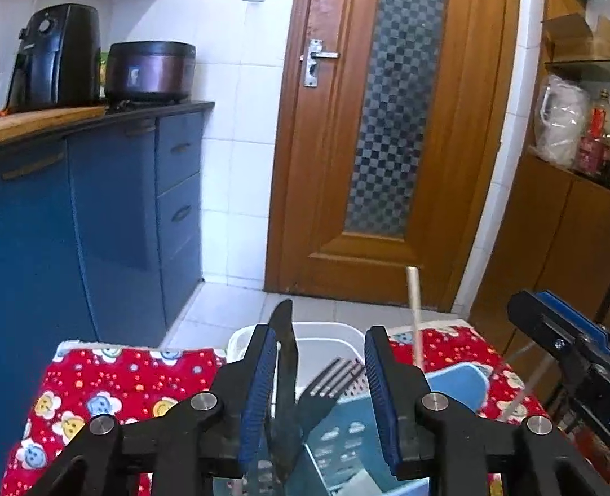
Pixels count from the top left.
| larger camera distance the wooden door @ (395, 83) or point (188, 381) | wooden door @ (395, 83) |
| camera depth of point (415, 23) (millimeters) | 1042 |
| the dark fork @ (313, 407) distance from lens (millimeters) | 174 |
| the red flower-print cloth @ (105, 401) depth (millimeters) | 294 |
| the blue utensil caddy @ (359, 428) z distance from camera (millimeters) | 205 |
